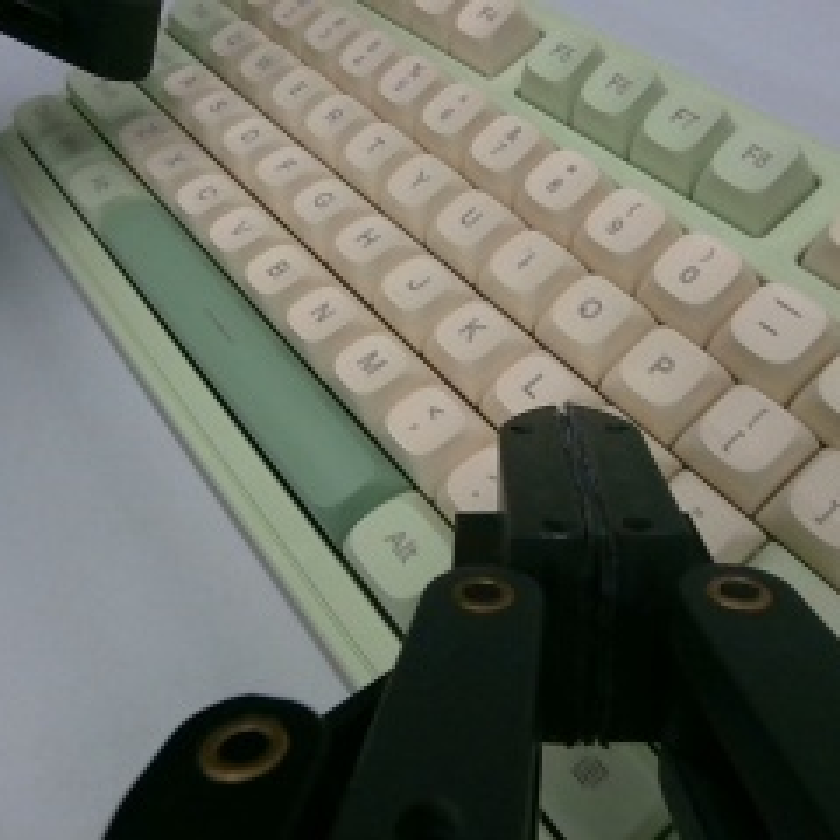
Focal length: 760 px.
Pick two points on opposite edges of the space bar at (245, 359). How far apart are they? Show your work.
True size ≈ 1.8 cm
Edges: (211, 388), (276, 334)
Size in pixels = √((276 - 211)² + (388 - 334)²) = 85 px
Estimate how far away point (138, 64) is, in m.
0.187
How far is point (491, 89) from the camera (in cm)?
19.3
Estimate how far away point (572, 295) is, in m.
0.150
